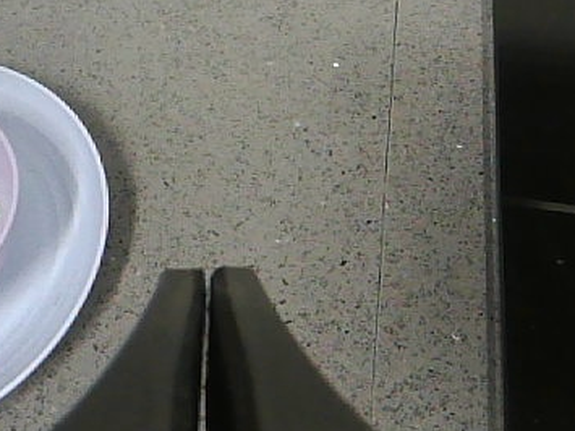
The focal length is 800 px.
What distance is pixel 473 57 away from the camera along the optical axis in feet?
1.642

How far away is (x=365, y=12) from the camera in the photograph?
0.516m

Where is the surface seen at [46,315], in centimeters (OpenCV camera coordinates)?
(-11.8, 4.9, 39.3)

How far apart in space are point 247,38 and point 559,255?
0.723ft

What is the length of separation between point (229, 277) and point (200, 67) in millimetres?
392

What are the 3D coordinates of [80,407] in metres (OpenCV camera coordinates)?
(-0.020, 0.019, 0.080)

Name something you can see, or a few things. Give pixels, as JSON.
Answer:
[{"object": "black glass hob", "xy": [569, 250]}]

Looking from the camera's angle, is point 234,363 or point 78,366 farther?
point 78,366

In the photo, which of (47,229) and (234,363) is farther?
(47,229)

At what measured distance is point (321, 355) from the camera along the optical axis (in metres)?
0.406

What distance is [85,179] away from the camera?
16.59 inches

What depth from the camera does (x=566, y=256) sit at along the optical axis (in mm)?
433

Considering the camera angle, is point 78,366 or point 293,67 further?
point 293,67

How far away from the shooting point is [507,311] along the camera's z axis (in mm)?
417

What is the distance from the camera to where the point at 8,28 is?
1.636 ft

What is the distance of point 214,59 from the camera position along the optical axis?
493 mm

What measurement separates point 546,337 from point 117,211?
0.741 feet

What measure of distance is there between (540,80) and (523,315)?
15.2 centimetres
